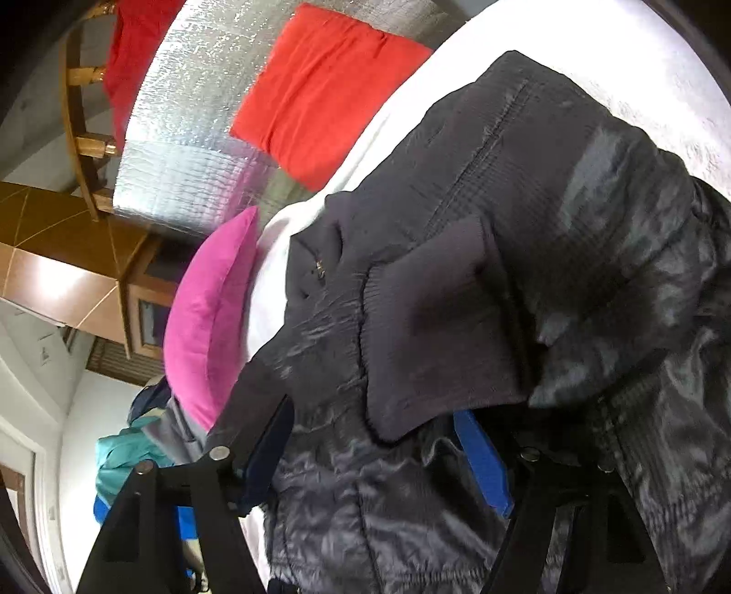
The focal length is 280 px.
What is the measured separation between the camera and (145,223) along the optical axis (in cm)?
62.9

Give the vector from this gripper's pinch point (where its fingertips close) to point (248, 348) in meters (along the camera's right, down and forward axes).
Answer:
(-0.217, 0.012, 0.328)

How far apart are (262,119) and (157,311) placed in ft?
2.092

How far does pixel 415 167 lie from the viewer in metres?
0.170

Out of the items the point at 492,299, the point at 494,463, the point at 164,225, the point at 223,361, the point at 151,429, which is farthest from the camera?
the point at 164,225

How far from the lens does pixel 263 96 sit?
43.8cm

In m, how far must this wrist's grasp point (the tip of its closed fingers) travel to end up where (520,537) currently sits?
0.093

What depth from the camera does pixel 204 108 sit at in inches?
17.79

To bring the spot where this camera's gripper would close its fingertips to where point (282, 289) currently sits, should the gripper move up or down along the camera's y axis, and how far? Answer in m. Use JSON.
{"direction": "up", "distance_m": 0.082}

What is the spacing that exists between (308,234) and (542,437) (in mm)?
342

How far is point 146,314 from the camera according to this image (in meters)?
0.677

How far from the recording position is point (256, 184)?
687mm

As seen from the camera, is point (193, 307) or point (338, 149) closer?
point (193, 307)

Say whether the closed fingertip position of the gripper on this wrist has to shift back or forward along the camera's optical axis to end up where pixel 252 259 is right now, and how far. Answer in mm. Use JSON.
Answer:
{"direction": "forward", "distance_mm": 283}

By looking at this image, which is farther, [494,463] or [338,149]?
[338,149]

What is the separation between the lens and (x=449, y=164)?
0.448ft

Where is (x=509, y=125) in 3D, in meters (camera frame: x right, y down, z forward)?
(0.066, -0.094, 0.099)

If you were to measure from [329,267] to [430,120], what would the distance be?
0.526ft

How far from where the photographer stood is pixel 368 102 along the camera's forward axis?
373 mm

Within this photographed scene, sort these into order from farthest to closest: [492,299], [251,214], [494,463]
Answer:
[251,214] > [492,299] > [494,463]

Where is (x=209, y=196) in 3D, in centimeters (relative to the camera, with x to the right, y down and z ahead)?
(-47.3, -36.4, 65.8)

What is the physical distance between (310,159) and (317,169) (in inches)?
1.08

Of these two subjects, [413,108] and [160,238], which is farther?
[160,238]

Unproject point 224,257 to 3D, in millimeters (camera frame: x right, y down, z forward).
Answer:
(-213, -93, 359)

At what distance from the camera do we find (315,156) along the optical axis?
0.458 m

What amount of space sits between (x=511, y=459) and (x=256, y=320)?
0.429 meters

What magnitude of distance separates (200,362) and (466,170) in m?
0.431
